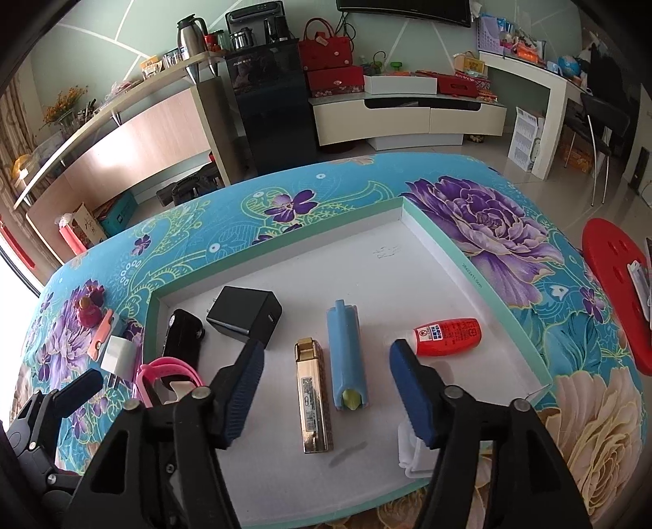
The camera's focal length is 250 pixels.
Where in the image do you see a gold harmonica, and how far from the camera (in millimetres)? Answer in JSON.
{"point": [313, 401], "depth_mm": 147}
Locate any tray and estimate the distance from the camera (millimetres). Answer in JSON.
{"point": [432, 244], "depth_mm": 229}
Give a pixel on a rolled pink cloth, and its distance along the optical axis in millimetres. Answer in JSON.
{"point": null, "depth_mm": null}
How far off is point (514, 207) from whoever took this picture (millimetres)? Answer in JSON.
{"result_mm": 258}
Give a pixel on a blue case, and its distance along the optical axis in millimetres. Answer in JSON.
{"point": [346, 358], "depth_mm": 142}
At what distance from the camera does point (466, 260) appear (millimetres)? Answer in JSON.
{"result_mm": 188}
